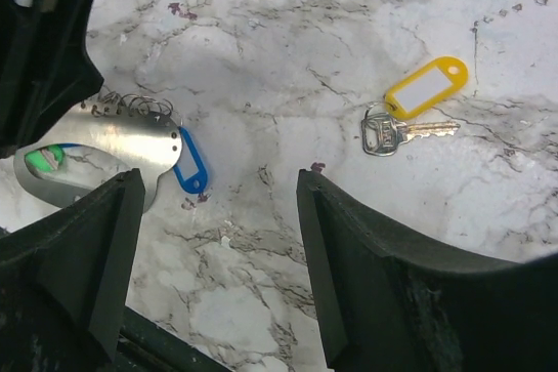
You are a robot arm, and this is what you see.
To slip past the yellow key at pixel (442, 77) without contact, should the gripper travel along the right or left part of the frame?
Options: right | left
left
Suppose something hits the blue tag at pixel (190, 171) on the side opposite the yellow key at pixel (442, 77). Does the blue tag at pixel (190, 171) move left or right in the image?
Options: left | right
right
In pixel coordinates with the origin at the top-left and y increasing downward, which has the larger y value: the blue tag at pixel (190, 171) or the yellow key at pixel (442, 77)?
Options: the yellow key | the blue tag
the blue tag
